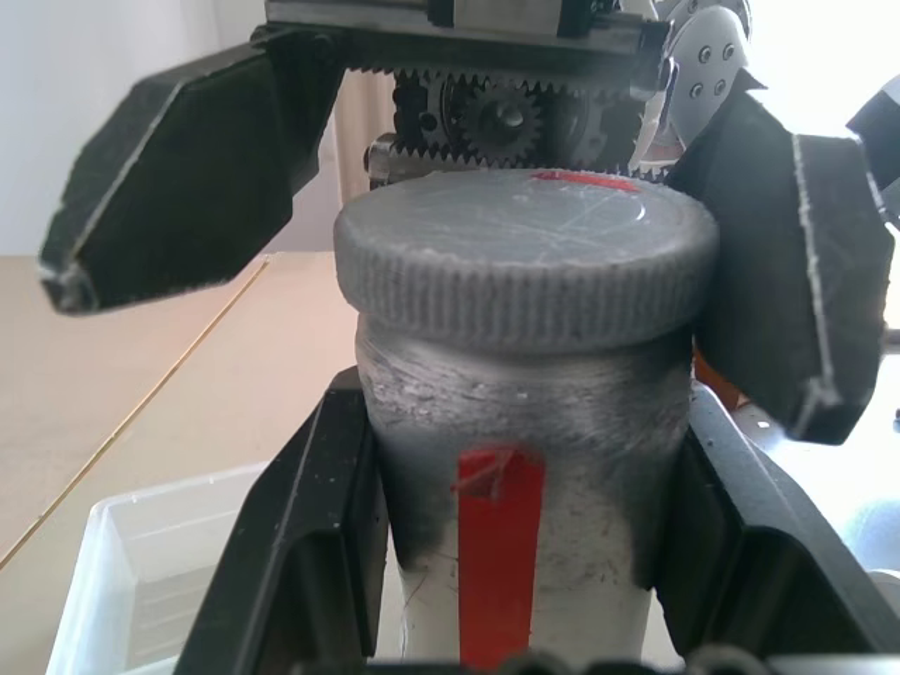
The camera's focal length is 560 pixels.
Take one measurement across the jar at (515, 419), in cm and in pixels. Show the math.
Actual size ~ 3.9 cm
Edge pixels: (370, 419), (686, 419)
Size in the image = 686 - 370 = 316 px
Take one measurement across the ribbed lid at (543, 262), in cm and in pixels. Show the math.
Actual size ~ 4.1 cm
Edge pixels: (336, 262), (712, 262)
Size in the image = 712 - 336 = 376 px
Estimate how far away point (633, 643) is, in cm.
8.3
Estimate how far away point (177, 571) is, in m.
0.25
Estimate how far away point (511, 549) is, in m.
0.07
